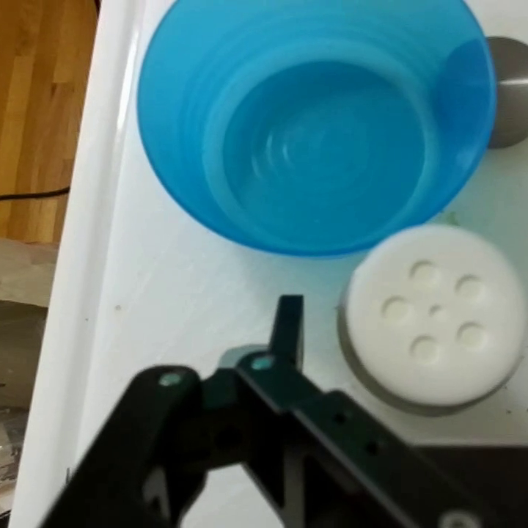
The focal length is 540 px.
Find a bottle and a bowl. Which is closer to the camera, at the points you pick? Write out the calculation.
Bottle: at (436, 315), depth ≈ 11.4 cm
Bowl: at (180, 140), depth ≈ 19.9 cm
Comparison: 11.4 < 19.9
Answer: bottle
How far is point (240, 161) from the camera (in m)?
0.220
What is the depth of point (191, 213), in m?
0.166
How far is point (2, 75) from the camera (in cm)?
143.0
